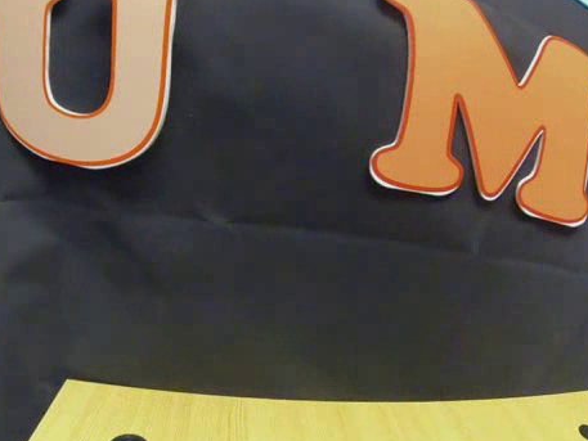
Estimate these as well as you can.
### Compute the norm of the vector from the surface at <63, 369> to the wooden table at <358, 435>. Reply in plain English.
The wooden table at <358, 435> lies at a distance from the surface at <63, 369> of about 45.9 centimeters.

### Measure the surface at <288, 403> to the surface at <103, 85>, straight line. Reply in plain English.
The distance from the surface at <288, 403> to the surface at <103, 85> is 56.3 centimeters.

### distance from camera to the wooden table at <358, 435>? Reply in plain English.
Relative to the camera, the wooden table at <358, 435> sits at a depth of 53.1 centimeters.

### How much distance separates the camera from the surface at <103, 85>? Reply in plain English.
From the look of it, the surface at <103, 85> is 38.9 centimeters from the camera.

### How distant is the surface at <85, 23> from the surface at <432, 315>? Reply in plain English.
The distance of the surface at <432, 315> from the surface at <85, 23> is about 60.4 centimeters.

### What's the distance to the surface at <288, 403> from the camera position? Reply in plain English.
The surface at <288, 403> lies at roughly 58.6 centimeters from the camera.

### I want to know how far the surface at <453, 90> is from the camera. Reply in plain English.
The surface at <453, 90> lies at roughly 44.0 centimeters from the camera.

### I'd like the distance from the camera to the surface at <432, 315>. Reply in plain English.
Relative to the camera, the surface at <432, 315> sits at a depth of 56.9 centimeters.

